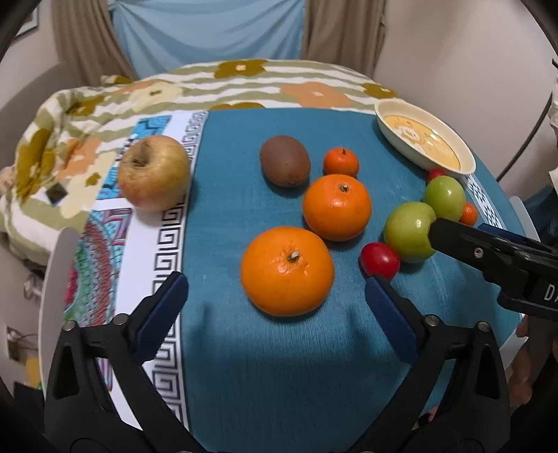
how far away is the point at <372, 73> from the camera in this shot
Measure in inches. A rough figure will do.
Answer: About 46 inches.
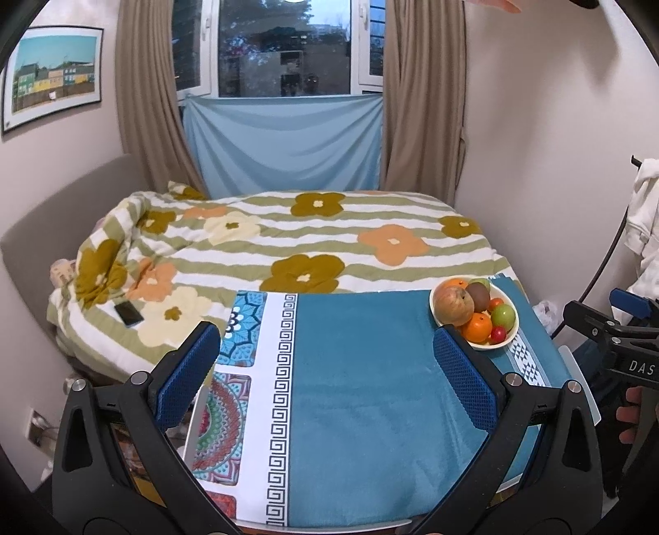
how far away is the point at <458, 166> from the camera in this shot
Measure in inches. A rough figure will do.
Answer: About 55 inches.
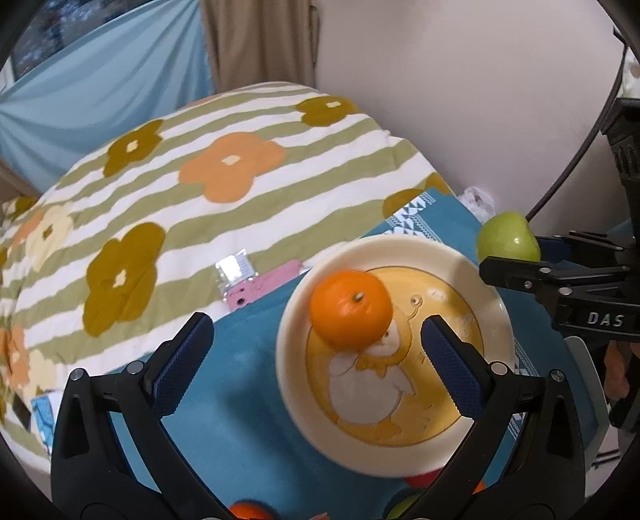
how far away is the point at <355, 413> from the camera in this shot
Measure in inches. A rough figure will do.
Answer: About 6 inches.
